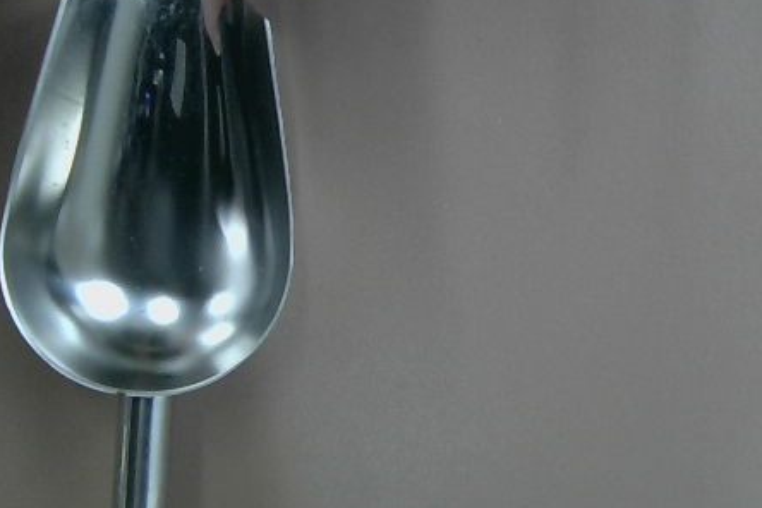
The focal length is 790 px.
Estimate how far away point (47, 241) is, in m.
0.27
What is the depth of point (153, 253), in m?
0.28
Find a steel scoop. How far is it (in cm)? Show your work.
Pixel: (145, 242)
Edge pixels: (0, 277), (263, 336)
Size in the image = sqrt((263 - 0)^2 + (336 - 277)^2) = 270 px
Real size: about 8.9 cm
Distance = focal length * real size / size in the image = 790 * 8.9 / 270 = 26.0 cm
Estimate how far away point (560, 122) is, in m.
0.32
